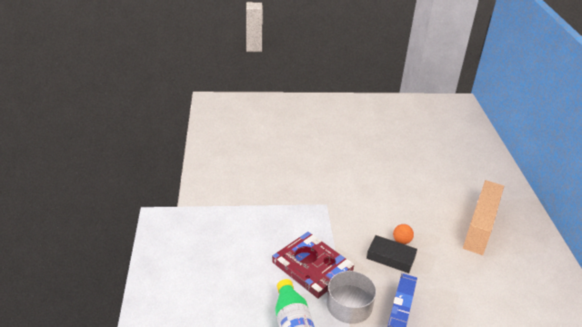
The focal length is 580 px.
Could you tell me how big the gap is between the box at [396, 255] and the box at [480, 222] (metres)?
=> 0.107
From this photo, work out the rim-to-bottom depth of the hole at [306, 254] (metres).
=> 0.019
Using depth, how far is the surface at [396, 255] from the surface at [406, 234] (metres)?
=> 0.056
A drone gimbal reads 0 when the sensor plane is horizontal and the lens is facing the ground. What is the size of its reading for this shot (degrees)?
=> 53
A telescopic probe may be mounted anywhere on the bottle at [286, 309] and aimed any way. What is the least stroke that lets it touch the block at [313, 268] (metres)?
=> 0.028
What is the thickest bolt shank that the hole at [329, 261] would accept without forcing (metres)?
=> 0.025
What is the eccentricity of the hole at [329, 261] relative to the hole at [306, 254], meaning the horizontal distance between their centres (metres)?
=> 0.048
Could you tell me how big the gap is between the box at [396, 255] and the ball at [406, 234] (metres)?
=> 0.010
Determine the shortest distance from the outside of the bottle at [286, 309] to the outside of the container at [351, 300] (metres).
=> 0.043
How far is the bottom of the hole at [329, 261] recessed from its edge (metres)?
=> 0.013
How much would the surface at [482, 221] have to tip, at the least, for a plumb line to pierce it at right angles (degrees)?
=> 0
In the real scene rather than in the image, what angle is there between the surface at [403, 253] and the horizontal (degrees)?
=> 0
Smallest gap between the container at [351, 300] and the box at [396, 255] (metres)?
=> 0.083
